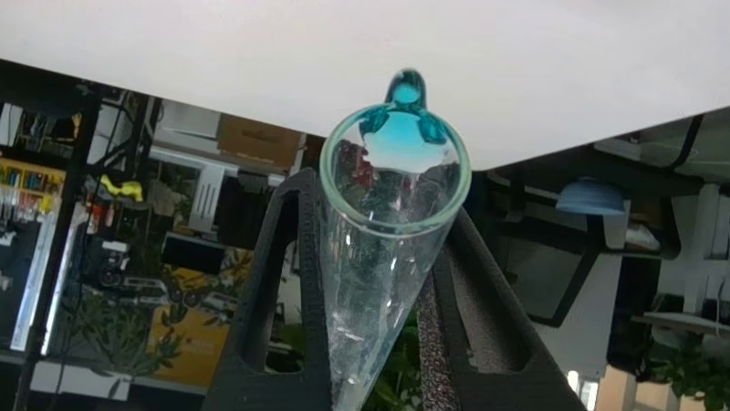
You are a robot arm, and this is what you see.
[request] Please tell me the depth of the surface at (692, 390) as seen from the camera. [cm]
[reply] about 311.6cm
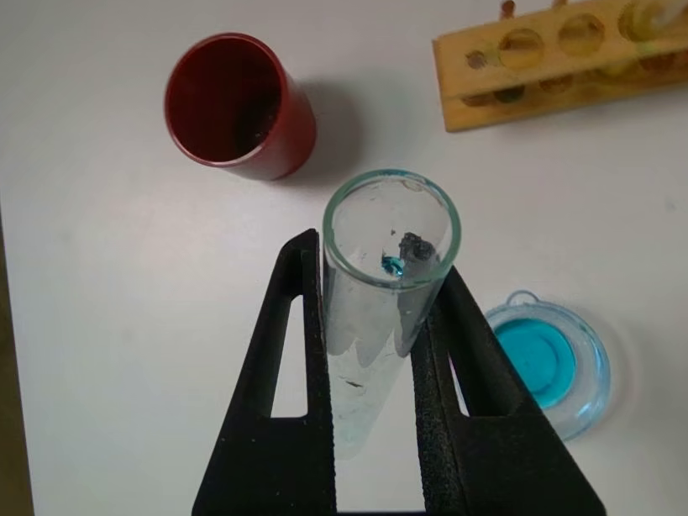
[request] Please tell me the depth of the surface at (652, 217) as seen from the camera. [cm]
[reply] about 36.1cm
